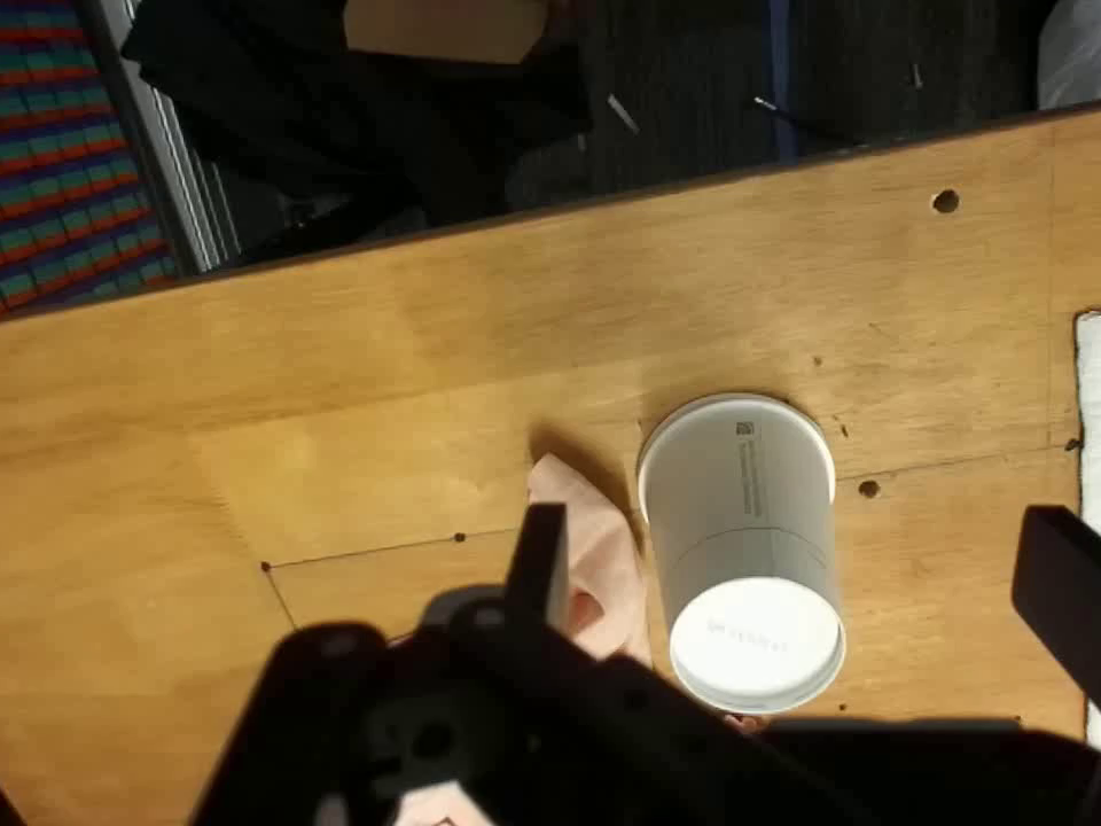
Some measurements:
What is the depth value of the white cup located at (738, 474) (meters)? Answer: ~0.323 m
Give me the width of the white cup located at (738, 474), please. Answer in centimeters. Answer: ~6.7 cm
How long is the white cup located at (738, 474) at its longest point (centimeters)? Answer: ~13.2 cm
